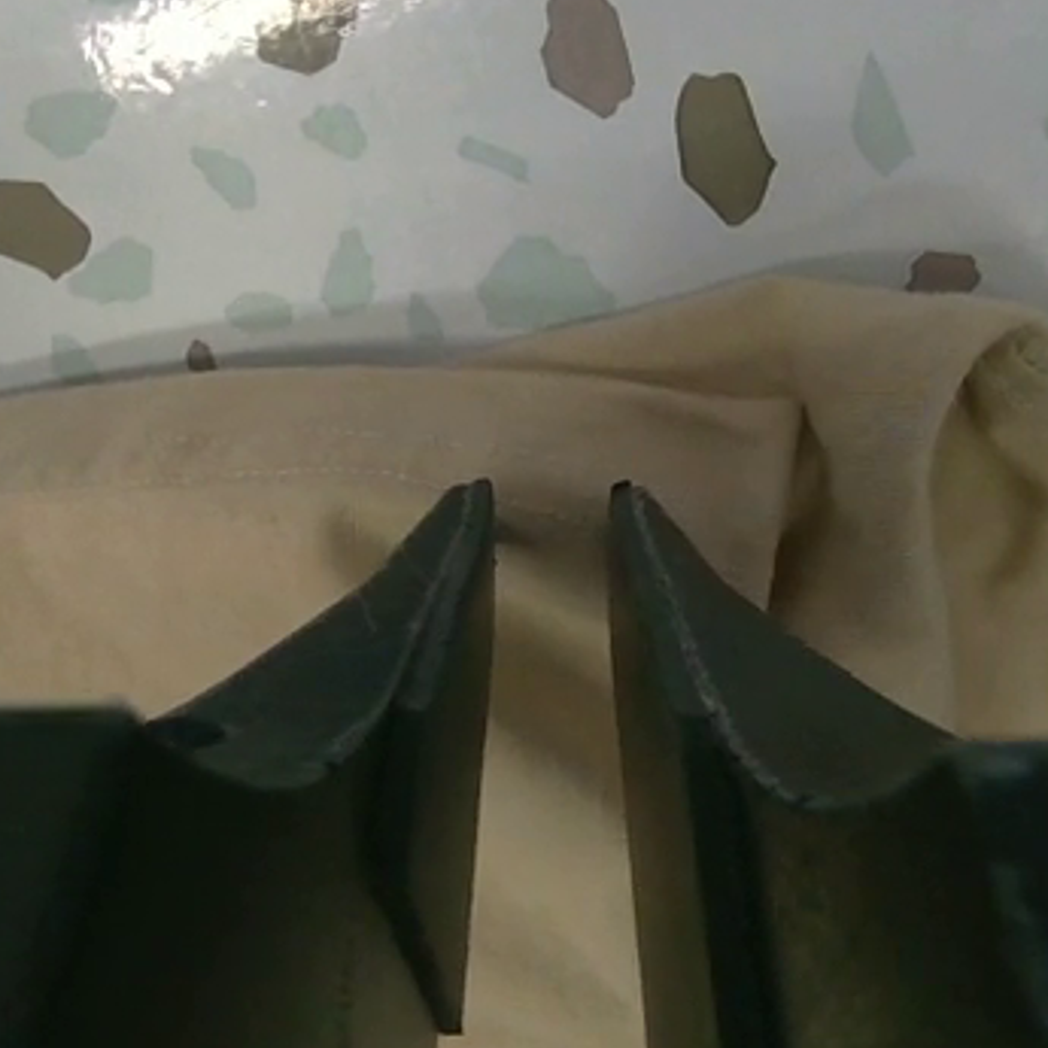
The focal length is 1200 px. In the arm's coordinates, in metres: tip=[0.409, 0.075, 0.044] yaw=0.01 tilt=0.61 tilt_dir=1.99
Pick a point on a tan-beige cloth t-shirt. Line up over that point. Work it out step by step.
Tan-beige cloth t-shirt: at (955, 487)
Spot straight below the gripper: (561, 494)
Gap right in the picture ~ 0.050 m
Gap up in the picture ~ -0.002 m
Picture right, in the arm's axes = (cos(yaw), sin(yaw)) = (cos(0.01), sin(0.01)) = (1.000, 0.010)
Picture up, in the arm's axes = (-sin(yaw), cos(yaw)) = (-0.010, 1.000)
Move = gap right * picture right + gap up * picture up = 0.050 * (1.000, 0.010) + (-0.002) * (-0.010, 1.000) = (0.050, -0.002) m
Target = tip + move = (0.409, 0.075) + (0.050, -0.002) = (0.459, 0.073) m
Length of the move = sqrt(0.050**2 + (-0.002)**2) = 0.050 m
Already lined up (within 0.02 m)? 0.050 >= 0.02, so no
